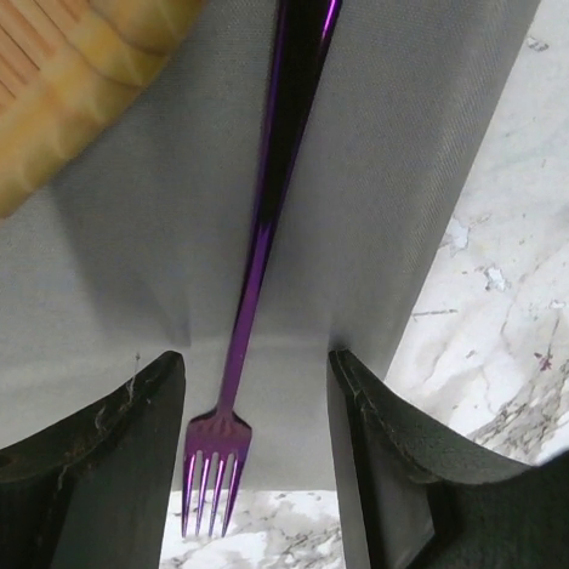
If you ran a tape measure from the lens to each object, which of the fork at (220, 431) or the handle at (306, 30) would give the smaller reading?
The handle
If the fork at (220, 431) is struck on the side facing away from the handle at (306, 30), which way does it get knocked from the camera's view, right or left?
Right
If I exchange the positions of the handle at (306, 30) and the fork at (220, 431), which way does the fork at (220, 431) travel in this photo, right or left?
Right
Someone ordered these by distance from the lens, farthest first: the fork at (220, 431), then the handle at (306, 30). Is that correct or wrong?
Correct
